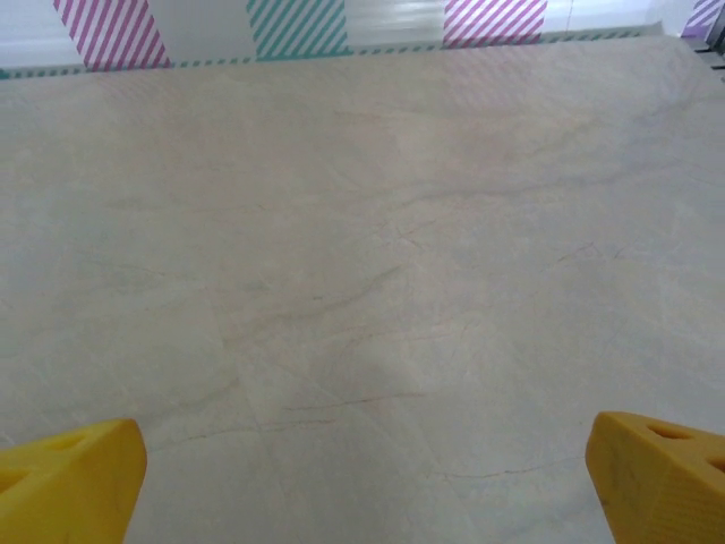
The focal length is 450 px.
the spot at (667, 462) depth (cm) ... 7.0
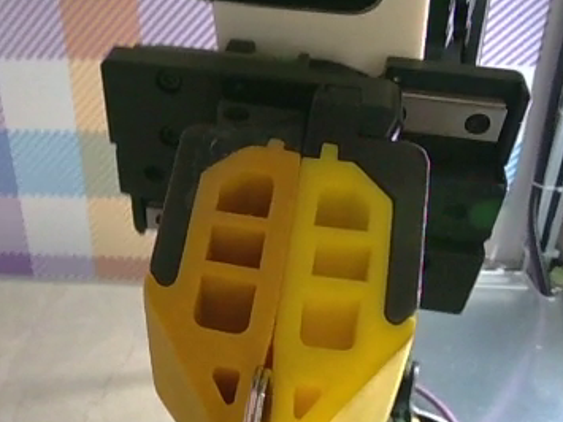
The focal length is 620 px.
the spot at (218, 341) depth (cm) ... 10.8
